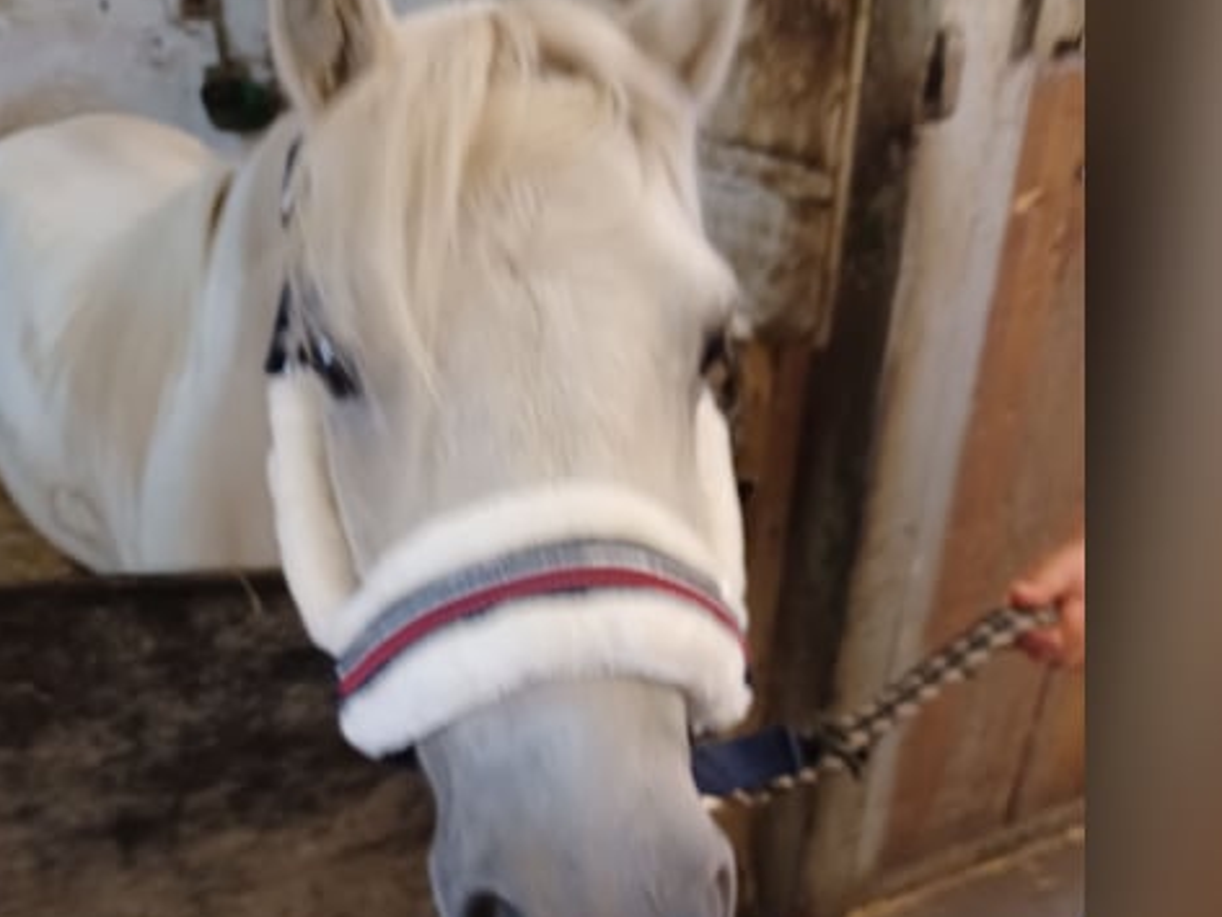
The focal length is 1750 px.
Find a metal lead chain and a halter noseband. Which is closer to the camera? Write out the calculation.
Metal lead chain: at (897, 703), depth ≈ 123.1 cm
Halter noseband: at (506, 581), depth ≈ 86.6 cm
Comparison: 86.6 < 123.1
Closer: halter noseband
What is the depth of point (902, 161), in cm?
107.9
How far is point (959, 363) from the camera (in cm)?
115.9
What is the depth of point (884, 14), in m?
1.03
